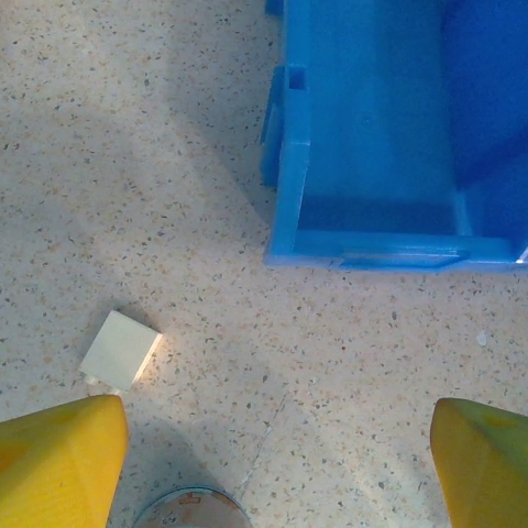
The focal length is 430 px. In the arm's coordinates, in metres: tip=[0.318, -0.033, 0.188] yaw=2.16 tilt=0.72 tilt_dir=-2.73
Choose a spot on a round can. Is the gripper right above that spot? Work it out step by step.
Round can: at (189, 506)
Where the gripper would land: (235, 385)
Gap right in the image ≈ -0.023 m
Gap up in the image ≈ -0.059 m
Image right, in the arm's axes = (cos(yaw), sin(yaw)) = (cos(2.16), sin(2.16)) = (-0.556, 0.831)
Image up, in the arm's axes = (-sin(yaw), cos(yaw)) = (-0.831, -0.556)
Move = gap right × image right + gap up × image up = -0.023 × (-0.556, 0.831) + (-0.059) × (-0.831, -0.556) = (0.062, 0.014) m
Target = tip + move = (0.318, -0.033) + (0.062, 0.014) = (0.380, -0.019) m
Distance to move = √(0.062² + 0.014²) = 0.064 m
Lined up (within 0.02 m)? 0.064 ≥ 0.02, so no
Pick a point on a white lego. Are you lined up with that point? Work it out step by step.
White lego: at (123, 345)
Where the gripper would land: (235, 385)
Gap right in the image ≈ -0.065 m
Gap up in the image ≈ 0.022 m
Image right, in the arm's axes = (cos(yaw), sin(yaw)) = (cos(2.16), sin(2.16)) = (-0.556, 0.831)
Image up, in the arm's axes = (-sin(yaw), cos(yaw)) = (-0.831, -0.556)
Move = gap right × image right + gap up × image up = -0.065 × (-0.556, 0.831) + 0.022 × (-0.831, -0.556) = (0.018, -0.066) m
Target = tip + move = (0.318, -0.033) + (0.018, -0.066) = (0.336, -0.099) m
Distance to move = √(0.018² + (-0.066)²) = 0.068 m
Lined up (within 0.02 m)? 0.068 ≥ 0.02, so no
